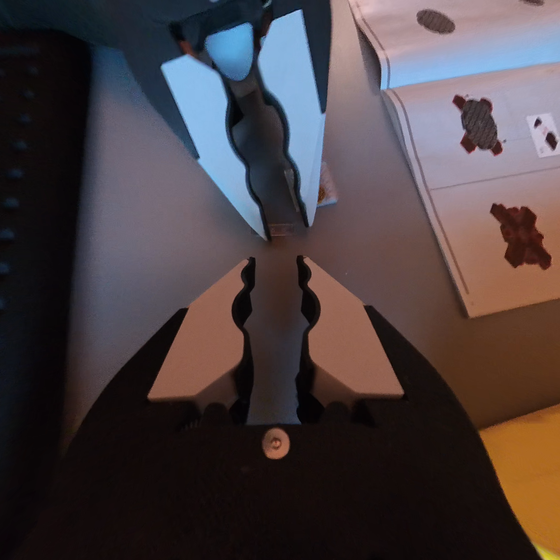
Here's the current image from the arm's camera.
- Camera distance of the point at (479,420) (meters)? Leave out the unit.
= 0.148
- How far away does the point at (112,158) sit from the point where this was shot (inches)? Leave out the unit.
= 7.1
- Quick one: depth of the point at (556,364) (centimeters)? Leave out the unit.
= 15.6
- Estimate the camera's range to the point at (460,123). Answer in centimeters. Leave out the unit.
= 19.2
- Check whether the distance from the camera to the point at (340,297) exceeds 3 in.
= yep
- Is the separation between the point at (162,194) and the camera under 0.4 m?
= yep
